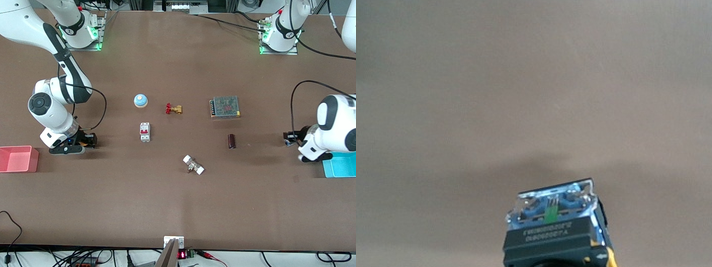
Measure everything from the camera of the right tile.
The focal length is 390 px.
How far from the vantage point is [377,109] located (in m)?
0.189

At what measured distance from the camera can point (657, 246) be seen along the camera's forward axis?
0.685ft

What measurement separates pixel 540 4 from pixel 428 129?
77mm

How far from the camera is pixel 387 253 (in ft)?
0.727

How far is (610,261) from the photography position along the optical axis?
13.0 cm

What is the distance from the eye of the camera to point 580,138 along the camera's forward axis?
0.187 m

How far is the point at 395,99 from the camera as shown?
0.612 ft

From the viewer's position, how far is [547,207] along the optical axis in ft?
0.495

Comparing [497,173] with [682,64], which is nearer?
[682,64]

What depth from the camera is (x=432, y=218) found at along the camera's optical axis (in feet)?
0.691

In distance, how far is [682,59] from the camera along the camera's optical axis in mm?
170

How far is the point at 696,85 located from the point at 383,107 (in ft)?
0.467

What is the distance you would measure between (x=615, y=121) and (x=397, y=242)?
0.135 m

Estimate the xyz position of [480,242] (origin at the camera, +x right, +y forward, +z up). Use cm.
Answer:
(-2.9, 21.5, -6.1)

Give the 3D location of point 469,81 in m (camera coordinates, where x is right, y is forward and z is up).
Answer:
(-0.028, 0.181, 0.023)

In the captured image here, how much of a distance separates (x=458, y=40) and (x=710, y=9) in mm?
106

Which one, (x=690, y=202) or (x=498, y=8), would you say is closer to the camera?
(x=498, y=8)

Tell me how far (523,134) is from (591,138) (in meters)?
0.033

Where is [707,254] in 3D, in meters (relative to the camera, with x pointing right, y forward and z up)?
(0.099, 0.209, -0.069)

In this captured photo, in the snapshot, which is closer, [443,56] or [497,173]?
[443,56]
